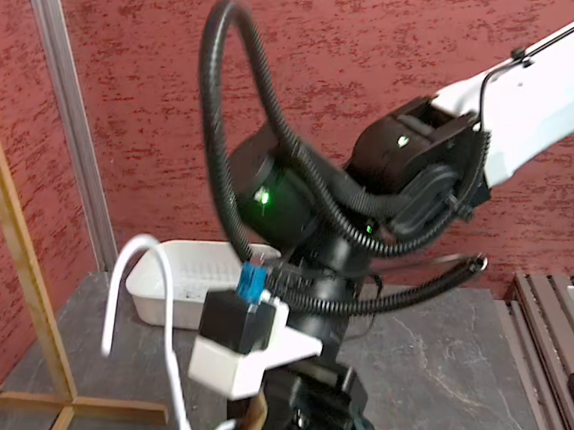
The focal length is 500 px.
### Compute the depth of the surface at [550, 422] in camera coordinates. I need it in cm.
It's roughly 67.0 centimeters from the lens.

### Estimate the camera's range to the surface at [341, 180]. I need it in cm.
Its depth is about 34.5 centimeters.

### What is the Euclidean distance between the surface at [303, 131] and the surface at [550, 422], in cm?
About 48.2 centimeters apart.

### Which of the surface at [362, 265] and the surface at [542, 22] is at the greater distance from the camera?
The surface at [542, 22] is the more distant one.

